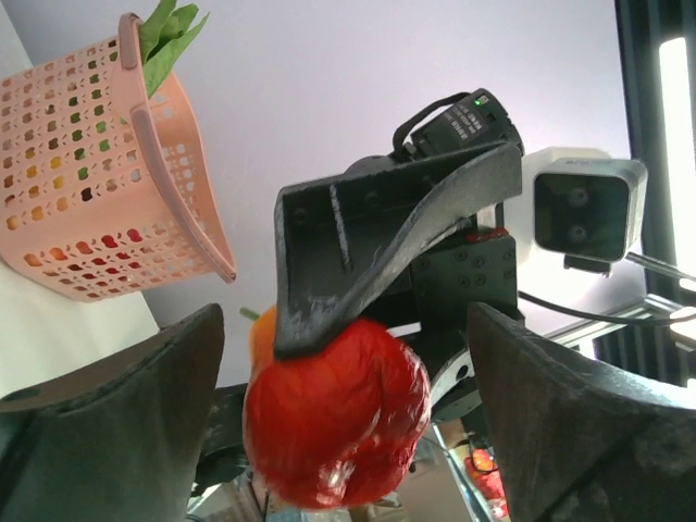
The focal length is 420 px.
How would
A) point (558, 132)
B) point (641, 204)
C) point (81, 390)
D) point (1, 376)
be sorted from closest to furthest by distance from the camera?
1. point (81, 390)
2. point (641, 204)
3. point (1, 376)
4. point (558, 132)

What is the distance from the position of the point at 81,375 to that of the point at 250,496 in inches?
32.44

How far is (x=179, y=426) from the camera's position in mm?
110

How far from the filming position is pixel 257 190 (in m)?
0.710

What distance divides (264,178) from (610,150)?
65.6cm

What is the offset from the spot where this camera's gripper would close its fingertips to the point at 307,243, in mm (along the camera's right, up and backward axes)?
(-15, 26, -14)

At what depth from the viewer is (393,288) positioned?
0.203 meters

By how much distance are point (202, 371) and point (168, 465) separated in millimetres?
30

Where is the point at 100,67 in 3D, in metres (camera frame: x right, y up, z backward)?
(-0.251, 0.194, -0.419)

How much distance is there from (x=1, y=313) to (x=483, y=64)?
2.458 ft

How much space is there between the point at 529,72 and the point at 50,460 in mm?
852

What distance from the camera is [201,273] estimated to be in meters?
0.461

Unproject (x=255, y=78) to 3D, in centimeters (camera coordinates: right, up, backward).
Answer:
(-15.3, 29.1, -67.0)

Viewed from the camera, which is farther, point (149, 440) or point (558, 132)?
point (558, 132)

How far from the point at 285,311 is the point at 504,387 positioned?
65 mm

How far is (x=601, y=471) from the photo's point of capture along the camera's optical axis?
0.232ft

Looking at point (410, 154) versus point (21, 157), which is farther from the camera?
point (21, 157)

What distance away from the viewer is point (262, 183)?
0.709 meters

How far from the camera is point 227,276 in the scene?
0.467 m

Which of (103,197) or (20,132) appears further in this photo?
(20,132)

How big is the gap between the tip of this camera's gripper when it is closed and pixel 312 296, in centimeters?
2.2

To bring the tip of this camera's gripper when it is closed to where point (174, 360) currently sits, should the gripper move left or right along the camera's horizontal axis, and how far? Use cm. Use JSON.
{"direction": "left", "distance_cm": 4.2}

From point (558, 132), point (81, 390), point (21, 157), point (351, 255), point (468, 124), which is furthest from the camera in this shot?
point (558, 132)

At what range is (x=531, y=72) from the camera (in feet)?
2.440

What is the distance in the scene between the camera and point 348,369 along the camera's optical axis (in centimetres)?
11.3

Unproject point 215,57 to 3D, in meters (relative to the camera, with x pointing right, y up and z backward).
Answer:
(-0.210, 0.318, -0.653)

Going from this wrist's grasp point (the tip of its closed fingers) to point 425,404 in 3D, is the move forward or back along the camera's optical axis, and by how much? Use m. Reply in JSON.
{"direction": "back", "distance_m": 0.021}
